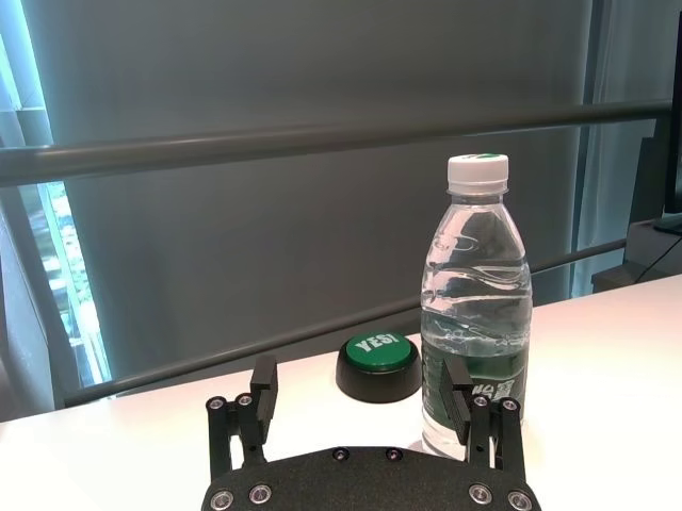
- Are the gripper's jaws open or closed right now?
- The gripper is open, with its two fingers spread apart.
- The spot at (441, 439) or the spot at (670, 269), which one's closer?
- The spot at (441, 439)
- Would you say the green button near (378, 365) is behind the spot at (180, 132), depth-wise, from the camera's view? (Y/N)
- N
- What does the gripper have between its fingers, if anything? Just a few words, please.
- Nothing gripped between them
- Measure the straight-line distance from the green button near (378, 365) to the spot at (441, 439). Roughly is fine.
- About 0.13 m
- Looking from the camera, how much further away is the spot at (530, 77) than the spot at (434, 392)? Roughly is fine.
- About 0.85 m
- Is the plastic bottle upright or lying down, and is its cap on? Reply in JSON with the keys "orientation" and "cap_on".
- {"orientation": "upright", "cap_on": true}
